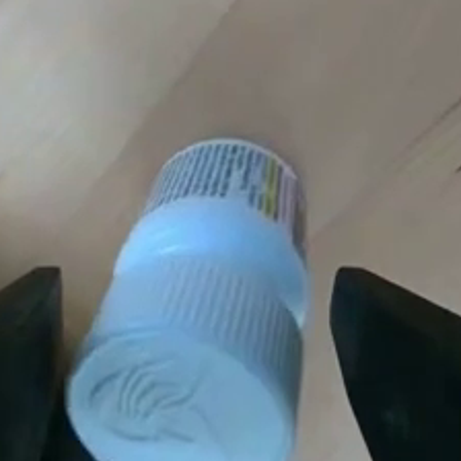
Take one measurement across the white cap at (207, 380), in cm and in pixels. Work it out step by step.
True span ≈ 3.1 cm
Endpoints: (76, 367), (298, 389)
Span in pixels = √((298 - 76)² + (389 - 367)²) = 223 px
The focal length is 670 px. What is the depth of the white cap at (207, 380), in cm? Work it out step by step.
Distance = focal length × true span / span in pixels = 670 × 3.1 / 223 = 9.3 cm
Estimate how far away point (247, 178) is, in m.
0.13
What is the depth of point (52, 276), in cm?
10.7
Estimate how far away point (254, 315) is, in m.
0.10
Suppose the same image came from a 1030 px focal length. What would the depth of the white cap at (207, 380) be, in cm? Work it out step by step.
Distance = focal length × true span / span in pixels = 1030 × 3.1 / 223 = 14.3 cm
